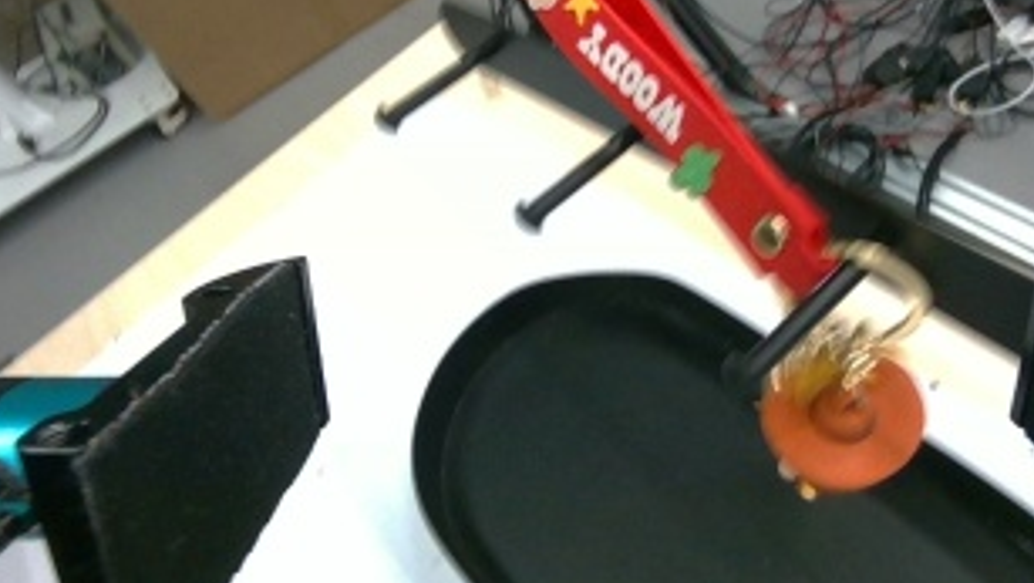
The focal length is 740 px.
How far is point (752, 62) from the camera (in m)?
1.413
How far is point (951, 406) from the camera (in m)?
0.302
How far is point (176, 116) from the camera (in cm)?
183.1
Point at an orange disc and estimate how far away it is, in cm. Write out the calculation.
Position in the image: (843, 443)
Endpoints: (776, 450), (922, 409)
Apparent span = sqrt((922 - 776)^2 + (450 - 409)^2) = 152 px
Actual span: about 3.9 cm
Depth = focal length * actual span / apparent span = 740 * 3.9 / 152 = 19.0 cm
